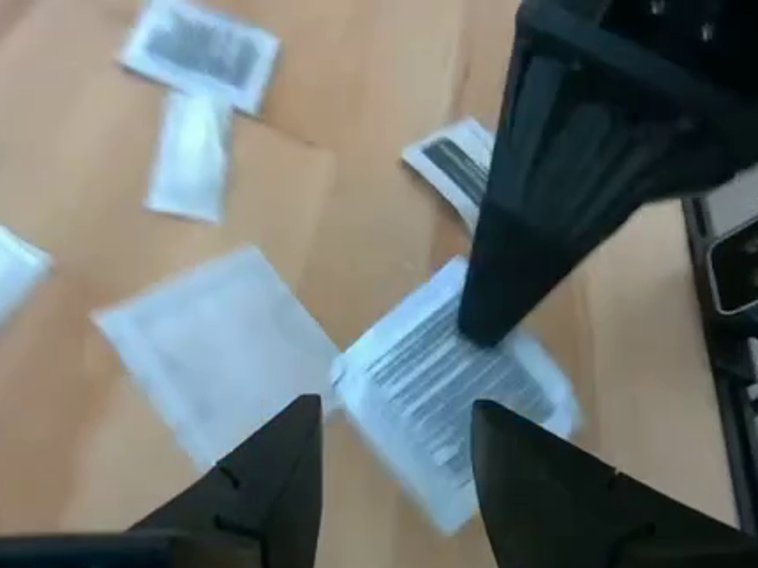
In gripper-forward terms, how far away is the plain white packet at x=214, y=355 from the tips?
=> 6.7 cm along the approach axis.
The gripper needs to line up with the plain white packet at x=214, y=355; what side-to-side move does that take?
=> For the plain white packet at x=214, y=355: 5.3 cm left.
